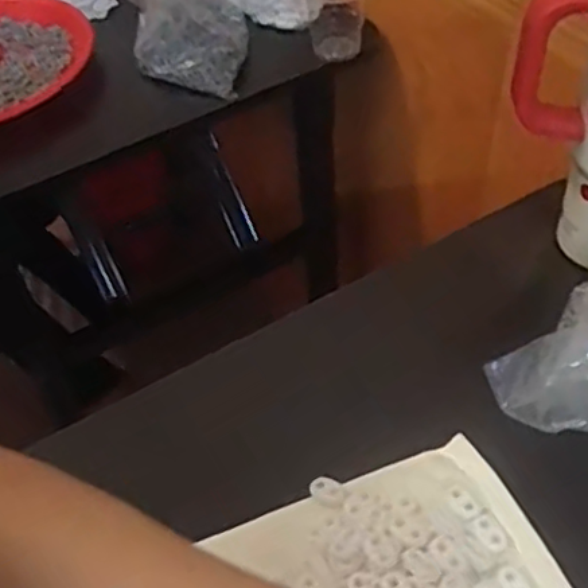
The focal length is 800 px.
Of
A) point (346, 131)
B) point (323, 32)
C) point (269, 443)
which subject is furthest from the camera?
point (346, 131)

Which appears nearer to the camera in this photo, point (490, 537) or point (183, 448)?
point (490, 537)

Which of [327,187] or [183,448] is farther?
[327,187]

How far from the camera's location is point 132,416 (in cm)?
52.5

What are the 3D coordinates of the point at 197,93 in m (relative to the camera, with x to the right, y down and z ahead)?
(-0.092, -0.189, 0.774)

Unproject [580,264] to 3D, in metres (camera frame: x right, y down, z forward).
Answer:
(0.204, -0.020, 0.576)

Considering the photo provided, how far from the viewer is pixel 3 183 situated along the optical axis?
701mm

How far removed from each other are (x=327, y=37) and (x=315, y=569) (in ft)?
1.818

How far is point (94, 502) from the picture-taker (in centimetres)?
35.9

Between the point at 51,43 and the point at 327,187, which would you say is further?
the point at 327,187

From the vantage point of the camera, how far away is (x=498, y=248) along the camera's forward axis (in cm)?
57.7

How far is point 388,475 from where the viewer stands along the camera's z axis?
0.464m

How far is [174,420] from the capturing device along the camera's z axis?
53.8 centimetres

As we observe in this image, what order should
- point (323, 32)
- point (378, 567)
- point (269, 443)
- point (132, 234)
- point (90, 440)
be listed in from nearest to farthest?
point (378, 567), point (90, 440), point (269, 443), point (323, 32), point (132, 234)

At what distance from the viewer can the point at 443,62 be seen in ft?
2.624

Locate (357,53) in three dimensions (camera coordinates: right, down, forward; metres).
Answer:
(0.062, -0.237, 0.809)

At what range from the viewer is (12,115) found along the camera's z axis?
2.498 ft

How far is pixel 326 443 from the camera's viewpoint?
1.917 ft

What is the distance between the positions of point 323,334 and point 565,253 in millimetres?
184

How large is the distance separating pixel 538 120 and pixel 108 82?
43.5cm

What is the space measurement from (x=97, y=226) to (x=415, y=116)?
42.9 cm

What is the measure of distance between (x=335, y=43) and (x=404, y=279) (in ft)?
1.079

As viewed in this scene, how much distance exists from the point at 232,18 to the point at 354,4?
0.429 feet
